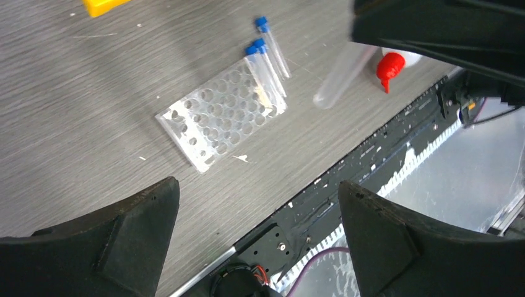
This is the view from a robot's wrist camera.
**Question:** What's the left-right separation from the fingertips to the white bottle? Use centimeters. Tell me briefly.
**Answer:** 20.4 centimetres right, roughly.

